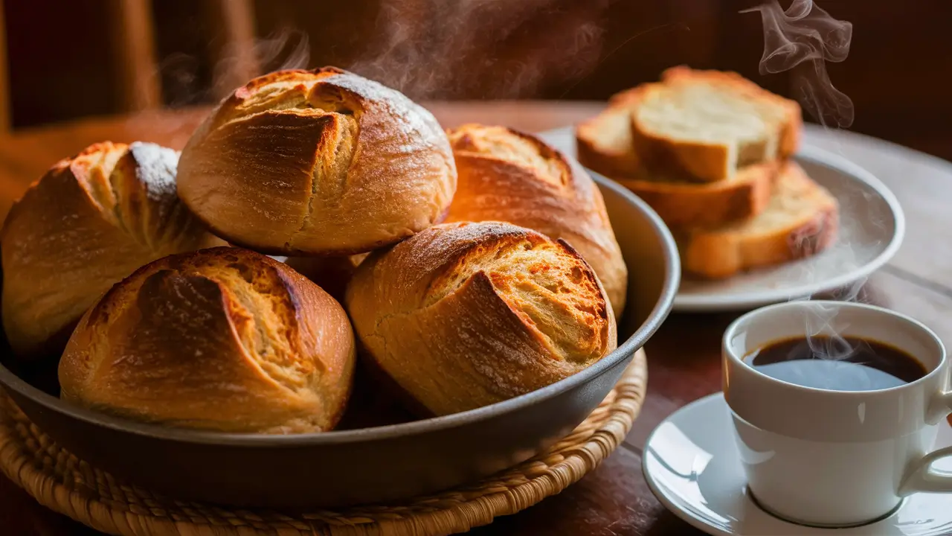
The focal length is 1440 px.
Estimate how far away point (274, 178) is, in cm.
54.5
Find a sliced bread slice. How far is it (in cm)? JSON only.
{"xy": [660, 189], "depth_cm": 77.1}
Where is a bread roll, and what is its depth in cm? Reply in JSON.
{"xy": [213, 347], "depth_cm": 50.0}
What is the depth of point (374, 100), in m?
0.567
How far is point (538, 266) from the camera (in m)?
0.545
